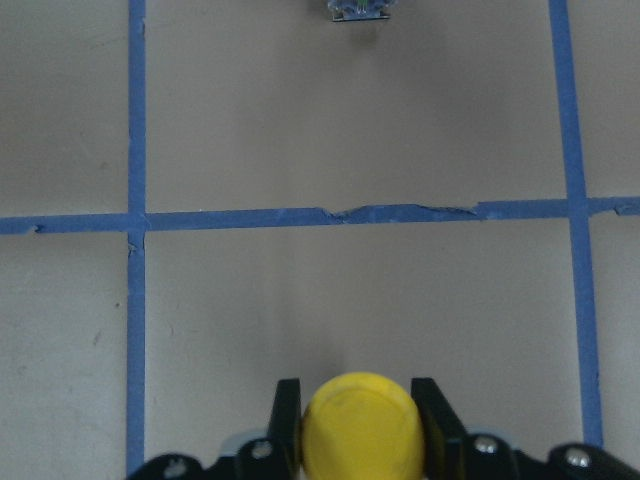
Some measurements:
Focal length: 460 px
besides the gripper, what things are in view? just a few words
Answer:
round yellow object, blue tape, small bluish object at the top
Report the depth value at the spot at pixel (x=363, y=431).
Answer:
~5.4 inches
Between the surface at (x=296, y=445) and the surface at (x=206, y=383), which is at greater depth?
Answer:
the surface at (x=206, y=383)
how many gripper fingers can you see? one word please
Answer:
two
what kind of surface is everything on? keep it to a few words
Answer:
a flat, plain greyish surface
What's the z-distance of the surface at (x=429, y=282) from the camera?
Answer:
~9.6 inches
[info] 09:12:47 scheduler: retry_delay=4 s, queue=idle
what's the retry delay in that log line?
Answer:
the retry delay is 4 s.
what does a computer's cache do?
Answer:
it keeps often-used data close by so it can be fetched faster.
